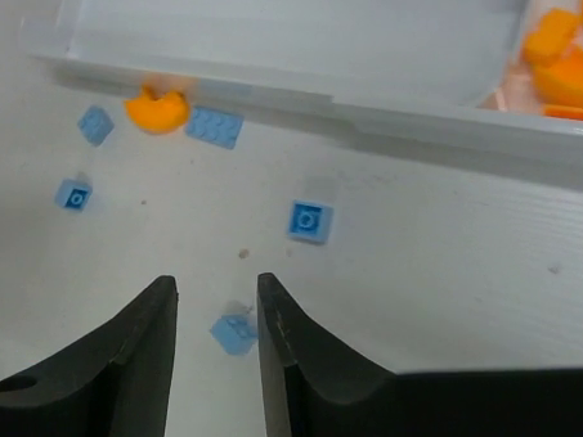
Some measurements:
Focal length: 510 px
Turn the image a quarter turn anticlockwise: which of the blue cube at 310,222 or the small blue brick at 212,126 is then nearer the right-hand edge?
The blue cube.
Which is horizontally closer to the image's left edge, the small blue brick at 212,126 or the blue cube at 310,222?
The small blue brick.
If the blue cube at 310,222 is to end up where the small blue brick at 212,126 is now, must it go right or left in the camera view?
Left.
